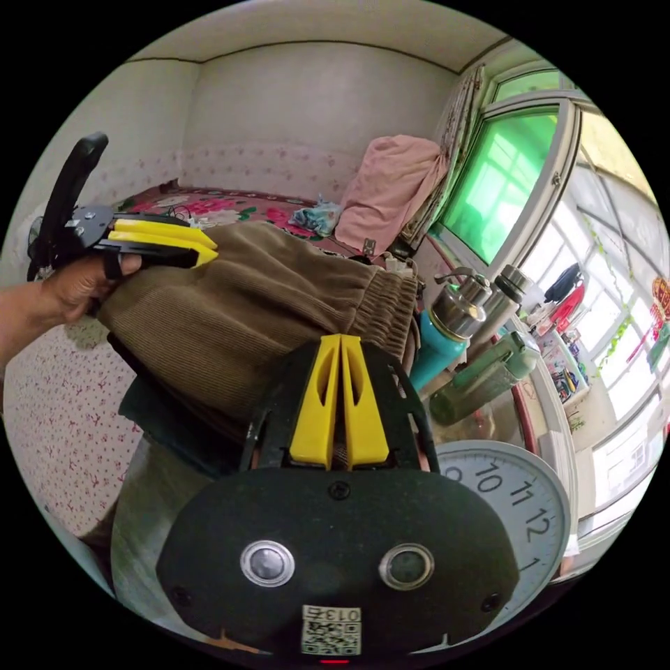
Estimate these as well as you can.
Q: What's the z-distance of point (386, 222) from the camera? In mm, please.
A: 1206 millimeters
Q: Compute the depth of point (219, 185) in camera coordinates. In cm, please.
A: 167.0 centimeters
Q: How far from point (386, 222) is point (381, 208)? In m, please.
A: 0.111 meters
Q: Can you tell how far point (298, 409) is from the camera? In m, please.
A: 0.074 meters
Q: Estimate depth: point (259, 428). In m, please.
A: 0.066 meters
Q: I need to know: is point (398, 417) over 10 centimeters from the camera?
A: no
